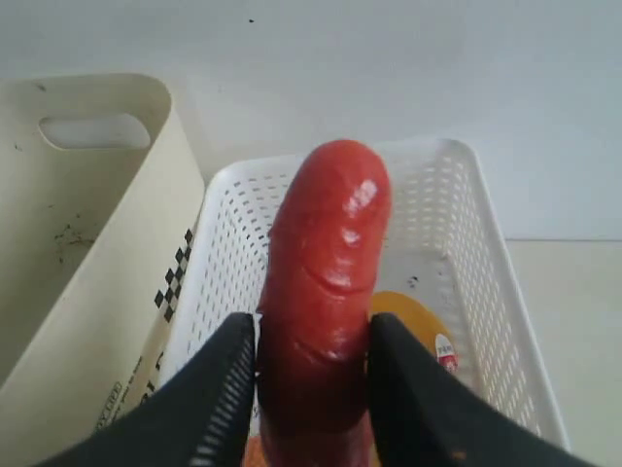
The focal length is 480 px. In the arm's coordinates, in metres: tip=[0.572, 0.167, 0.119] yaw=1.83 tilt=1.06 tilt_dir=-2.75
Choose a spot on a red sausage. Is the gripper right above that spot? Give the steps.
Red sausage: pixel (326, 264)
Spot straight below the gripper: (315, 349)
Gap right in the picture: about 0.009 m
Gap up in the picture: about 0.005 m
Picture right, in the arm's axes = (cos(yaw), sin(yaw)) = (cos(1.83), sin(1.83)) = (-0.256, 0.967)
Picture up, in the arm's axes = (-sin(yaw), cos(yaw)) = (-0.967, -0.256)
Move = gap right * picture right + gap up * picture up = 0.009 * (-0.256, 0.967) + 0.005 * (-0.967, -0.256) = (-0.007, 0.007) m
Goal = tip + move = (0.572, 0.167) + (-0.007, 0.007) = (0.565, 0.174) m
Distance to move = sqrt((-0.007)^2 + 0.007^2) = 0.010 m
Lined up (within 0.02 m)? 0.010 < 0.02, so yes
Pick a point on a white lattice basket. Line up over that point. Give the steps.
White lattice basket: pixel (466, 253)
Spot straight below the gripper: (315, 349)
Gap right in the picture: about 0.062 m
Gap up in the picture: about 0.101 m
Picture right, in the arm's axes = (cos(yaw), sin(yaw)) = (cos(1.83), sin(1.83)) = (-0.256, 0.967)
Picture up, in the arm's axes = (-sin(yaw), cos(yaw)) = (-0.967, -0.256)
Move = gap right * picture right + gap up * picture up = 0.062 * (-0.256, 0.967) + 0.101 * (-0.967, -0.256) = (-0.114, 0.034) m
Goal = tip + move = (0.572, 0.167) + (-0.114, 0.034) = (0.458, 0.201) m
Distance to move = sqrt((-0.114)^2 + 0.034^2) = 0.119 m
Lined up before the move (within 0.02 m)? 0.119 >= 0.02, so no
